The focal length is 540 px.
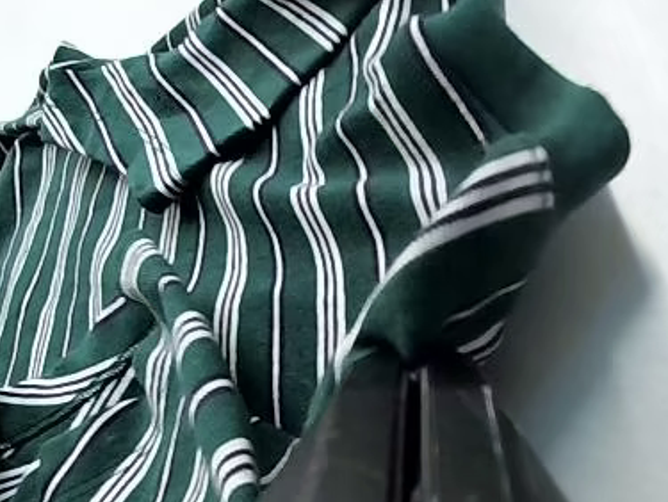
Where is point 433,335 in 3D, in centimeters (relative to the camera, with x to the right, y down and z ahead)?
(1.6, 1.3, 8.3)

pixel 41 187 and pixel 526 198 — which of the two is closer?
pixel 526 198

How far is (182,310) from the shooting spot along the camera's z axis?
0.513 ft

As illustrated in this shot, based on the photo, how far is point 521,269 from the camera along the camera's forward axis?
84mm

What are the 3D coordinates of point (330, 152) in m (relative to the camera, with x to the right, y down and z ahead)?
(-0.001, -0.027, 0.154)

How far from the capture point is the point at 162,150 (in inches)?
8.53

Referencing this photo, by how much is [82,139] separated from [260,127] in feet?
0.341

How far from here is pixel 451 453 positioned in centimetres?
6.2

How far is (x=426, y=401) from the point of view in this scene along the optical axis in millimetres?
72

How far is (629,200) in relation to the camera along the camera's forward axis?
11.5 cm

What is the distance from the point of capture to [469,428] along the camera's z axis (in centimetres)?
6.6

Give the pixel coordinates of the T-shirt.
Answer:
(403, 241)

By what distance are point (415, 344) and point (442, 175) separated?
58 millimetres

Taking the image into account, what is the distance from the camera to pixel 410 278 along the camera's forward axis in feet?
0.264

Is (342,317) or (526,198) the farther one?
(342,317)

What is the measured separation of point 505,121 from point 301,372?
2.97 inches

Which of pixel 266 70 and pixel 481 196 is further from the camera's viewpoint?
pixel 266 70

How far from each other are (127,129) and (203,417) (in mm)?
148
